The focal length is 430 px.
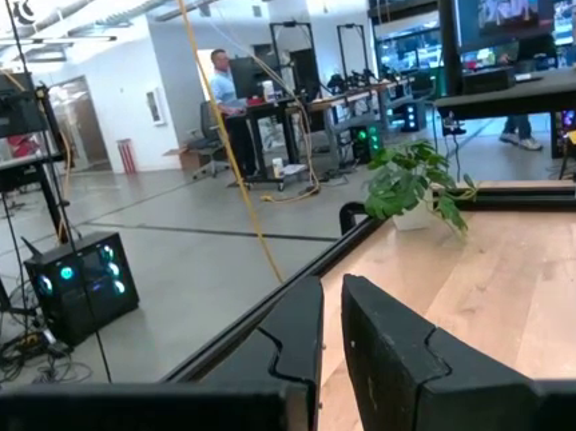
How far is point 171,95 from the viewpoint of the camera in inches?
216.42

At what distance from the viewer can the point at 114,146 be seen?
5.667 meters

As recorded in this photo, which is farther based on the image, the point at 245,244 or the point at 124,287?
the point at 245,244

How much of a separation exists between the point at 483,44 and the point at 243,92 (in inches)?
139.93

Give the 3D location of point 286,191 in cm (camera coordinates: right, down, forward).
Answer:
(-1.4, -24.0, 432.7)

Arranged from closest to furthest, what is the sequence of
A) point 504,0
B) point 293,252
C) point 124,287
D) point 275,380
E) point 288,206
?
point 275,380 → point 504,0 → point 124,287 → point 293,252 → point 288,206

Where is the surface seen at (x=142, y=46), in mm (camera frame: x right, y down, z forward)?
(-1817, -2115, 5342)

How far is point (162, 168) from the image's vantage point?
5787 mm

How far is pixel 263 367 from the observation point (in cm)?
6.1

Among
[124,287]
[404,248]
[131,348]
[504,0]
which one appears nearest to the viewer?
[404,248]

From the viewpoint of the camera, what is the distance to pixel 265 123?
4.733 m

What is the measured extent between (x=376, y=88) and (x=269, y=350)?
4831 mm

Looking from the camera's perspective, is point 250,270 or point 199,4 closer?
point 250,270

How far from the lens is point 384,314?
8.1cm

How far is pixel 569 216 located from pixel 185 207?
4136mm

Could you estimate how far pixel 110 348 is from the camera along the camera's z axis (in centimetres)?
209.6

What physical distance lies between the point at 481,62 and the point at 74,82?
5426mm

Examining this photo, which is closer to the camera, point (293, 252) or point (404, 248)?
point (404, 248)

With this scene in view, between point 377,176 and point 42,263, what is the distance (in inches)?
79.42

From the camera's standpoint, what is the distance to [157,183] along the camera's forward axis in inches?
208.70

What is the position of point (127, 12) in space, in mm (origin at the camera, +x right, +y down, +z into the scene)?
(-1917, -2427, 5106)

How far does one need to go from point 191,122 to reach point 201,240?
2.768 m

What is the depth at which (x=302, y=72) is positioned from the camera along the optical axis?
4.458m
